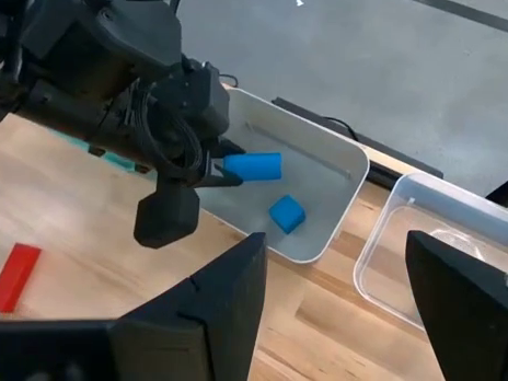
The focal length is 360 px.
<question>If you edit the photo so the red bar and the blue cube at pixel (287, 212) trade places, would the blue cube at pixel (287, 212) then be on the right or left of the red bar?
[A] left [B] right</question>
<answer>[A] left</answer>
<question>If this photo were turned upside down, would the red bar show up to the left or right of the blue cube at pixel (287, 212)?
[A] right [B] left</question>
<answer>[A] right</answer>
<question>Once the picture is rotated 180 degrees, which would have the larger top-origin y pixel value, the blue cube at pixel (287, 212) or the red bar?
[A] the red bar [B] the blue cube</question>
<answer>[B] the blue cube</answer>
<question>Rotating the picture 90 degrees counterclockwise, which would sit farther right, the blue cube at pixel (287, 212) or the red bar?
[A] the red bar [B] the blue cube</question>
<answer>[A] the red bar</answer>
